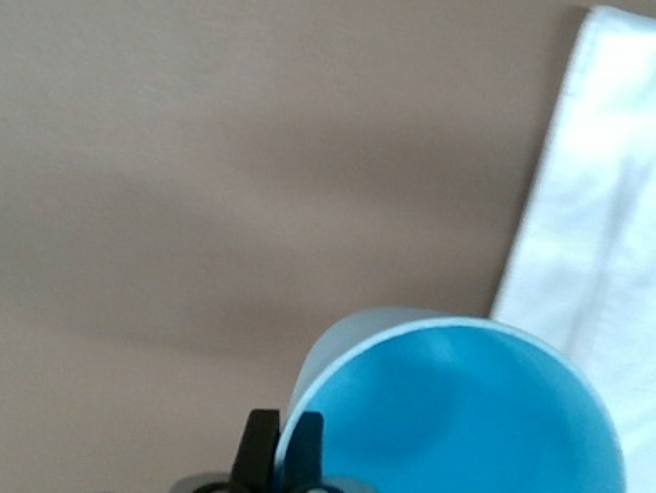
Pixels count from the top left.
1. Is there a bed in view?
Nope
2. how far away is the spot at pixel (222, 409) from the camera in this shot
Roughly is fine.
Estimated at 12 in.
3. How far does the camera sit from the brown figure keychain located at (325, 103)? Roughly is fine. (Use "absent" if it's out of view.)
absent
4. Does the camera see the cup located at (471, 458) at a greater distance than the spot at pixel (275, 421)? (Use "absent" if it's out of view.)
Yep
